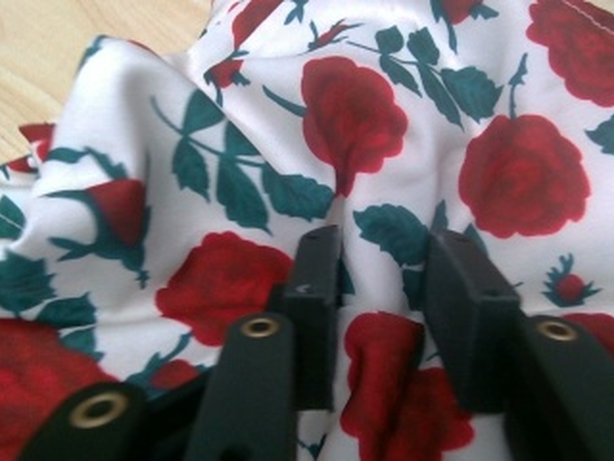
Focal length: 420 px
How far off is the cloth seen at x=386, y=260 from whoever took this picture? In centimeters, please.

~8.9 cm

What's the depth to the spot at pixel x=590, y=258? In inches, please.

~3.2 in

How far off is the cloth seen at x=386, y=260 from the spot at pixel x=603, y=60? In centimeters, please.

~7.2 cm

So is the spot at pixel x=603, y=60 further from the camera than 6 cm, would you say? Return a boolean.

true

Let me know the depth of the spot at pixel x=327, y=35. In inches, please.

~4.2 in

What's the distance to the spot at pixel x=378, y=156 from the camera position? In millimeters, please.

~90 mm

